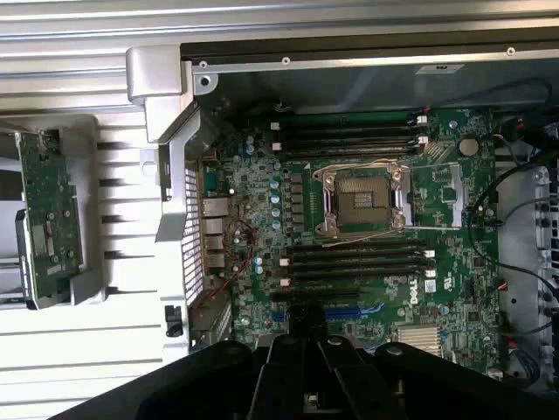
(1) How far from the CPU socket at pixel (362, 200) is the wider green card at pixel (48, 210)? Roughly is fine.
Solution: 30 cm
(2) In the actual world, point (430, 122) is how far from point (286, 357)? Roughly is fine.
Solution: 33 cm
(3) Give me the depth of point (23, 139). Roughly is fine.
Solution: 29 cm
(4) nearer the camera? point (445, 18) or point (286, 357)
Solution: point (286, 357)
